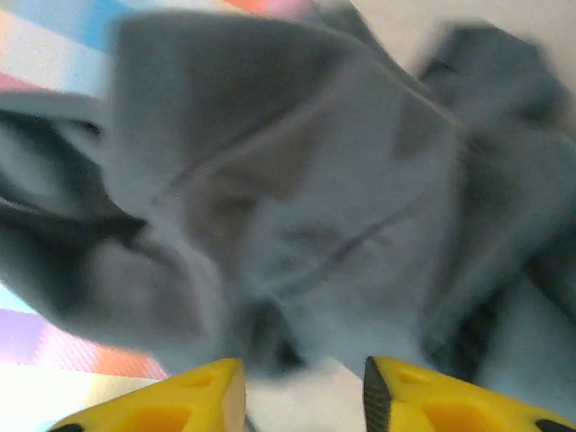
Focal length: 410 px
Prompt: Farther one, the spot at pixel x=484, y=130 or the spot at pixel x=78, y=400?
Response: The spot at pixel x=78, y=400

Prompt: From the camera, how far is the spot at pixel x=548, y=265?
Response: Approx. 195 millimeters

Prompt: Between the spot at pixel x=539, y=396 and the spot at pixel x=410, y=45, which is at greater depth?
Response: The spot at pixel x=410, y=45

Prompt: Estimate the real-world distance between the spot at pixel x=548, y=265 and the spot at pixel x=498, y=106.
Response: Approx. 102 millimeters

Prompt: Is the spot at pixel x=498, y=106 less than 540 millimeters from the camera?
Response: Yes

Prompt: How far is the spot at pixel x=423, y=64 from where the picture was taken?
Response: Approx. 327 millimeters

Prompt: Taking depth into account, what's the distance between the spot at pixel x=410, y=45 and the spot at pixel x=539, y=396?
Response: Approx. 369 millimeters

